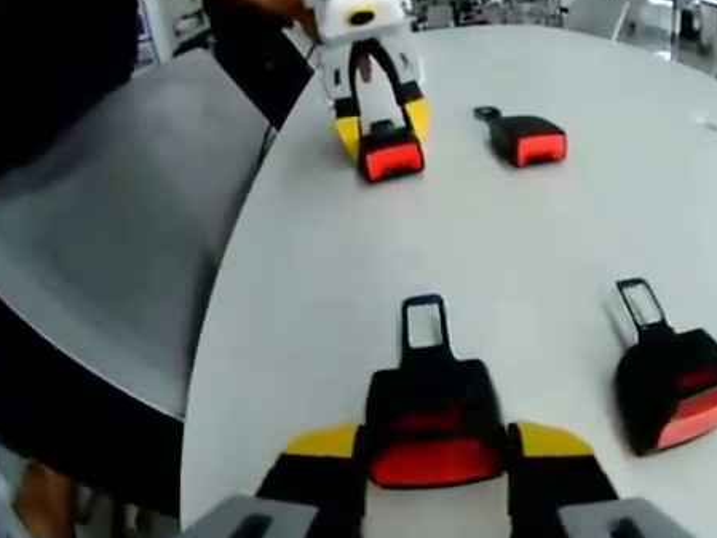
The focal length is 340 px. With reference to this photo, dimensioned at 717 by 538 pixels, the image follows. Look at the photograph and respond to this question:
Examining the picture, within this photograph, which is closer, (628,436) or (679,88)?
(628,436)

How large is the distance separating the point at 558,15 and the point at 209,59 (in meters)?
5.778

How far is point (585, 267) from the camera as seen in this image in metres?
0.156

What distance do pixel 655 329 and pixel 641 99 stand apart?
464mm

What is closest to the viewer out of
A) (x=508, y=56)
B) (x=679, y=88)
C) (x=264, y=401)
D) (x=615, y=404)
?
(x=615, y=404)

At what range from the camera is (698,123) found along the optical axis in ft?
0.823

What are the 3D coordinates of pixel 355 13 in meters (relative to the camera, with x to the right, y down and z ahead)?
(-0.015, -0.211, 0.223)

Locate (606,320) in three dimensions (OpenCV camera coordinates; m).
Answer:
(0.119, 0.025, 0.130)

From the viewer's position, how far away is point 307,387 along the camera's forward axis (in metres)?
0.157

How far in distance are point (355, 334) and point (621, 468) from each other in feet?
0.460

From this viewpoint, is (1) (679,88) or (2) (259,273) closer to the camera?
(2) (259,273)

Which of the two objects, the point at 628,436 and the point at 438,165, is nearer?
the point at 628,436

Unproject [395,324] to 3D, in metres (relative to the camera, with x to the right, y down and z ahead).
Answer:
(0.018, 0.028, 0.168)

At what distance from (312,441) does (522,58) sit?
805mm

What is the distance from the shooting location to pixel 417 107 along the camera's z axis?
27.6 cm

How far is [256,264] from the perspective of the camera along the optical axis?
9.48 inches

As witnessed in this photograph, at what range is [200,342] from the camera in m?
0.202

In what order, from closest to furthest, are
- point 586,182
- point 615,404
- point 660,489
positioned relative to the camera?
point 660,489 < point 615,404 < point 586,182

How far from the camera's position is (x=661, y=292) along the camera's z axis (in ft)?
0.415

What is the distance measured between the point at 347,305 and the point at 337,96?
0.675 ft

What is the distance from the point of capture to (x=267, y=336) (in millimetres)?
188

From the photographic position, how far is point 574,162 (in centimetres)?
23.2

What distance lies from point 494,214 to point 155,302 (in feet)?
0.790
